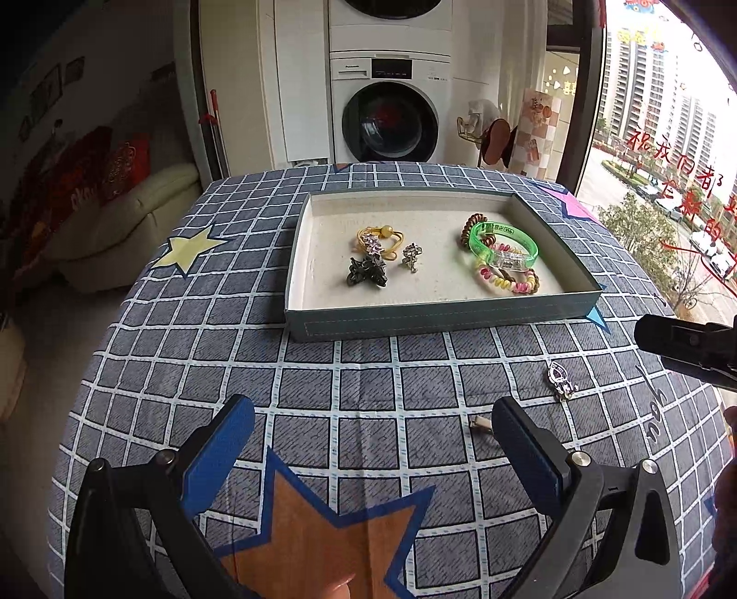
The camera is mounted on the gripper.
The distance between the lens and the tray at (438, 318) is 0.208 m.
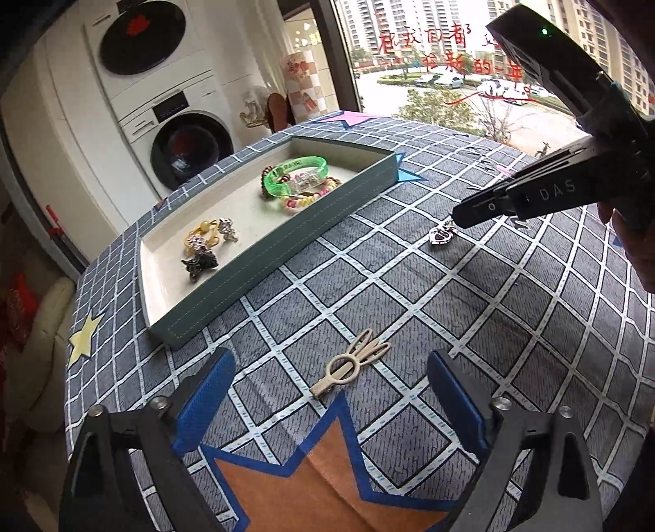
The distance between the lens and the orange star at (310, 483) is 0.104 m.
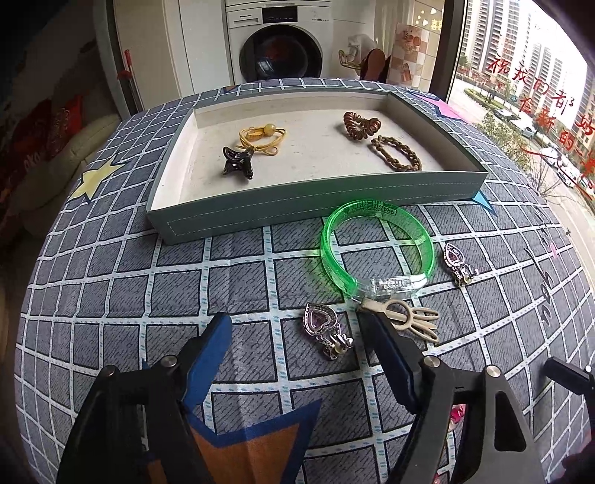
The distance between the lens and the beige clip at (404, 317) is 0.117 m.
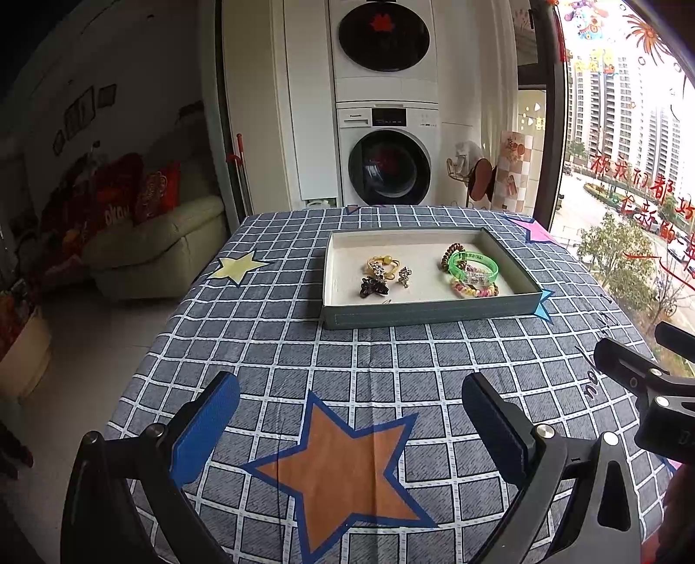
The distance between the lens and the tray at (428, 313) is 0.302 m.
